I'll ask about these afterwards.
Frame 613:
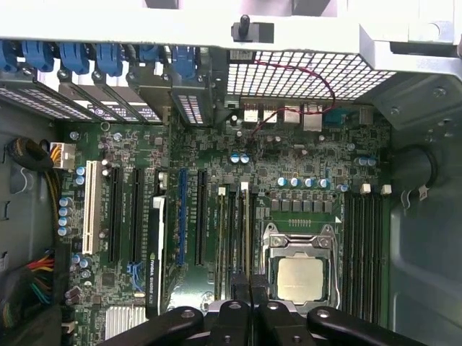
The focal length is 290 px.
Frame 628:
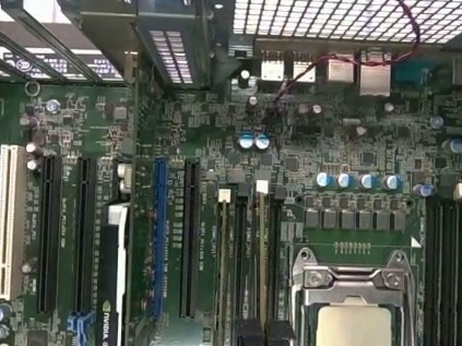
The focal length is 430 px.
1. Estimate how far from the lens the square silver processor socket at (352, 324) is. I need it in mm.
247 millimetres
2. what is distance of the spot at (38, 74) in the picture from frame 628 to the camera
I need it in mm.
239 millimetres
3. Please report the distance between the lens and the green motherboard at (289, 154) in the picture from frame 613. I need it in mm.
282 millimetres
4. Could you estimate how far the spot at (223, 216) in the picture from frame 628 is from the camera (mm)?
250 millimetres
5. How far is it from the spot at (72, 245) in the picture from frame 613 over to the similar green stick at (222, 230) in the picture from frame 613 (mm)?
141 millimetres
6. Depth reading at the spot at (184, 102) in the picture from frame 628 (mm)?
258 millimetres
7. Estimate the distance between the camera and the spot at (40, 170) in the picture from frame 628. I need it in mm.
247 millimetres
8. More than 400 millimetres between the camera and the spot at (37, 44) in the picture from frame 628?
no
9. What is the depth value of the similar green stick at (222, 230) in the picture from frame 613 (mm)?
275 millimetres
